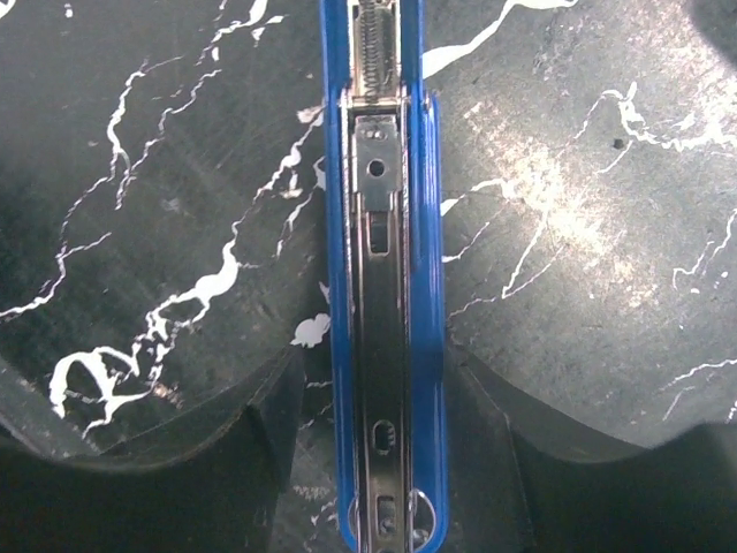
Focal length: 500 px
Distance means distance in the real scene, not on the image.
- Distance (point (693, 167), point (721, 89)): 2.1 cm
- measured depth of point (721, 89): 13.3 cm
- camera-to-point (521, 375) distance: 15.6 cm
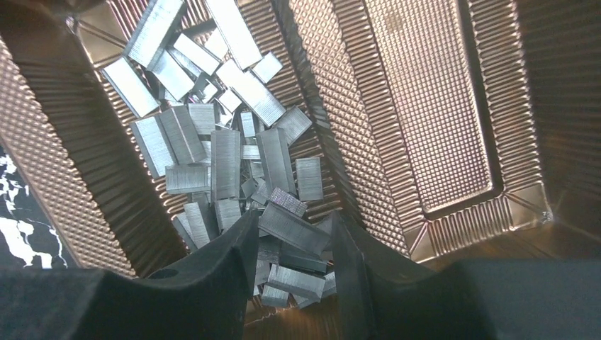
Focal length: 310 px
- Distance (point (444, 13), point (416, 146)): 6.7 cm
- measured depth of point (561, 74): 14.1 cm
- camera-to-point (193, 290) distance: 6.3 cm
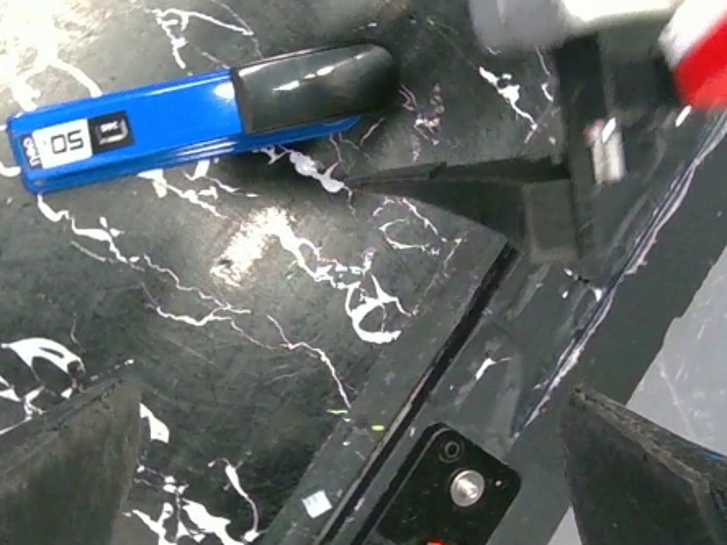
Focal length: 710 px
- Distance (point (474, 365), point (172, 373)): 16.2 cm
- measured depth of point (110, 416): 13.2 cm
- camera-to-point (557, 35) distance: 11.8 cm
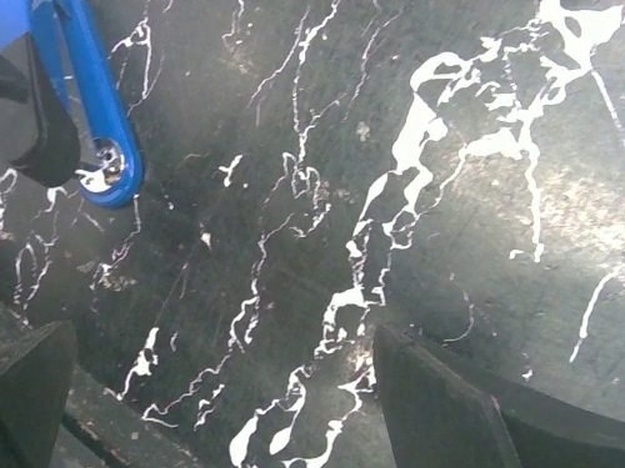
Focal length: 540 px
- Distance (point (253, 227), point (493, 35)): 12.6 cm
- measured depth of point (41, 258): 28.3 cm
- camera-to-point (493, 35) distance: 22.9 cm
